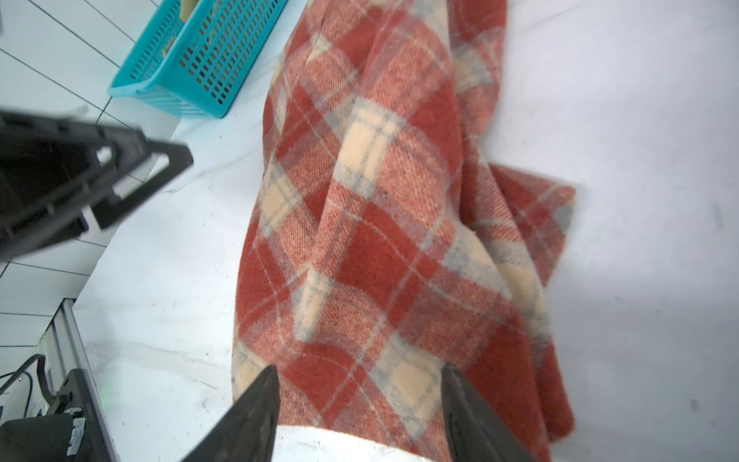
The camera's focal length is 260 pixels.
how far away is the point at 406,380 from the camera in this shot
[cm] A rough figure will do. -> 15 cm
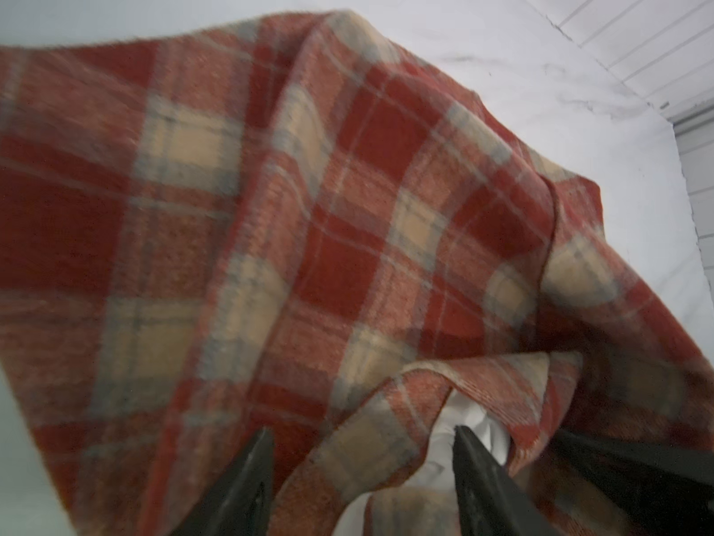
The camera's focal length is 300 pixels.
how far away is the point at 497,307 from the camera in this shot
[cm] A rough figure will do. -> 21 cm
